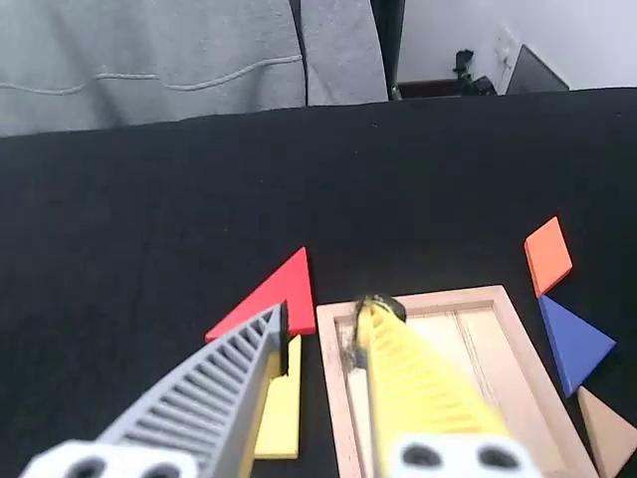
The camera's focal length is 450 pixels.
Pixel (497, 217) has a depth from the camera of 32.9 centimetres.
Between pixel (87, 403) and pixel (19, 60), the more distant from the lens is pixel (19, 60).
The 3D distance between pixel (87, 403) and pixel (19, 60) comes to 33.3 centimetres.
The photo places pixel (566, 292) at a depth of 28.3 centimetres.
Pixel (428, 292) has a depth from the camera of 29.1 centimetres.
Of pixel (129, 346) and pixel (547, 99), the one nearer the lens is pixel (129, 346).
